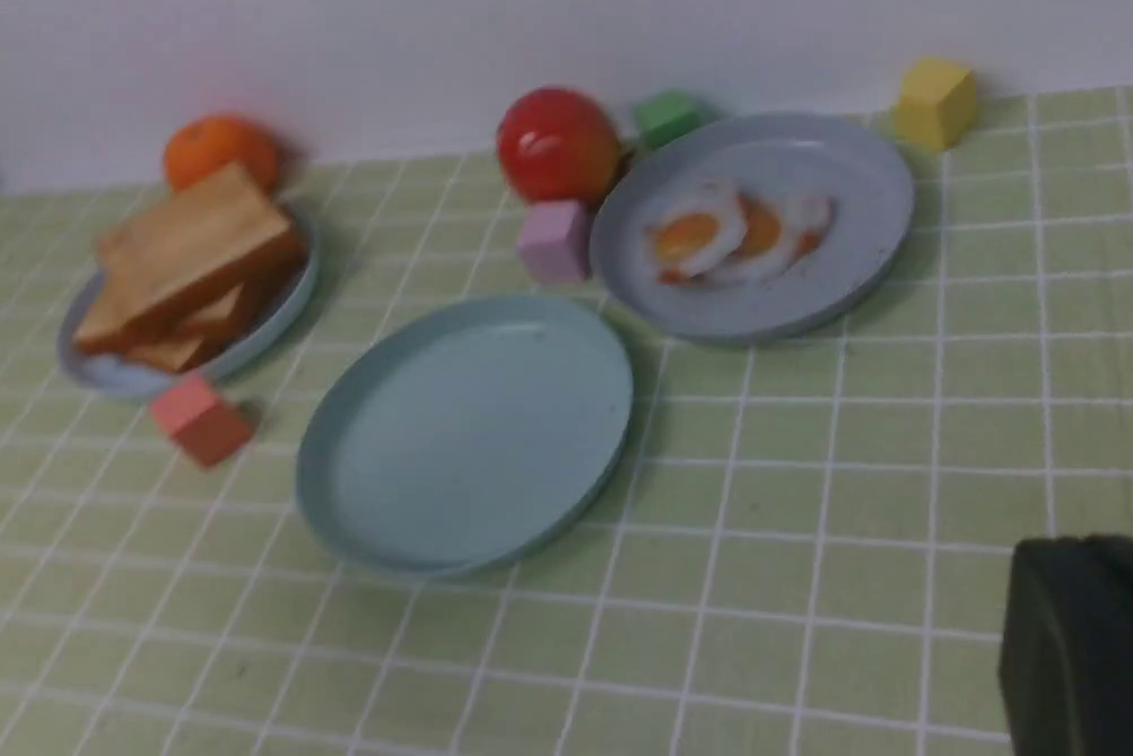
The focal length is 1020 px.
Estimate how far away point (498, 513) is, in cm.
51.0
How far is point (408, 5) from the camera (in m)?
0.669
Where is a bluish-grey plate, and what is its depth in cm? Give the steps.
Location: (467, 424)
Opposite edges: (314, 532), (620, 343)
Apparent size = √((620 - 314)² + (532 - 343)²) = 360 px
True size ≈ 18.3 cm
Distance from the camera = focal length · true size / apparent size = 1020 · 18.3 / 360 = 51.9 cm
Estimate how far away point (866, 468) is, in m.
0.477
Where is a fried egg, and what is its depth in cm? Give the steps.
Location: (698, 232)
Opposite edges: (658, 267), (740, 198)
Apparent size = √((740 - 658)² + (267 - 198)²) = 107 px
True size ≈ 6.3 cm
Distance from the camera = focal length · true size / apparent size = 1020 · 6.3 / 107 = 60.1 cm
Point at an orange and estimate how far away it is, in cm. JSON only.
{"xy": [221, 138], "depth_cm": 73.1}
